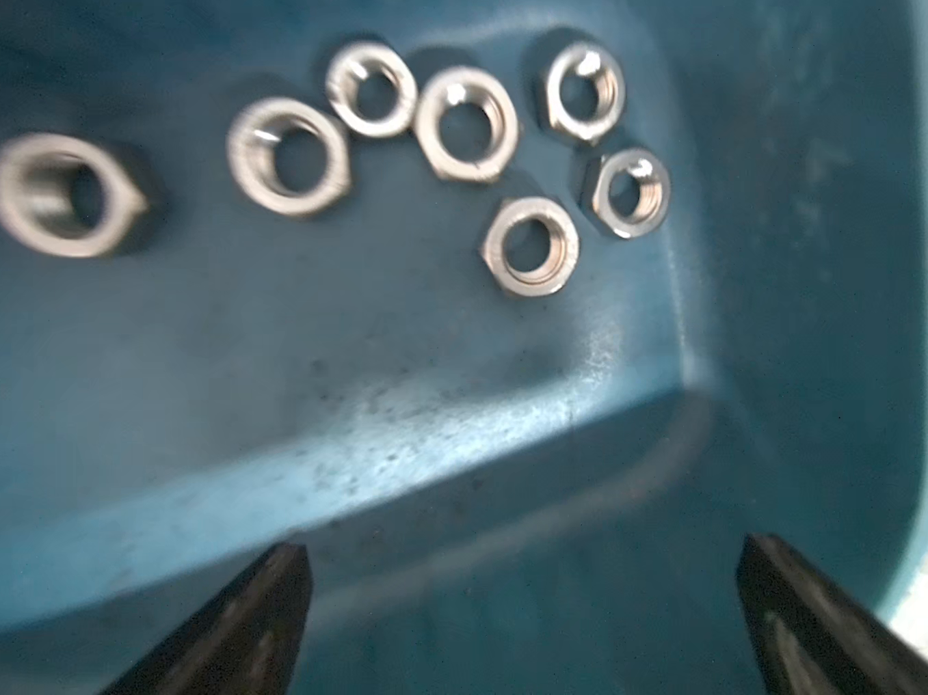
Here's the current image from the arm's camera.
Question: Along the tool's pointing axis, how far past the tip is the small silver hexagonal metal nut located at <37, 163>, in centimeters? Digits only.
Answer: 3.3

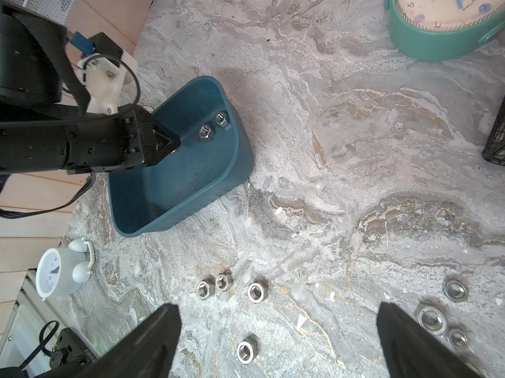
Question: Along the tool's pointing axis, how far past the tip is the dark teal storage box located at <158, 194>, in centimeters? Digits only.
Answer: 29.1

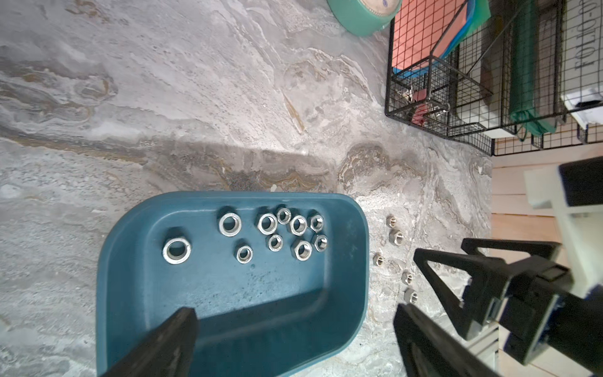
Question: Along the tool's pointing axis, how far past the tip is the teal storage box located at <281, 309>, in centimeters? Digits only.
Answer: 11.1

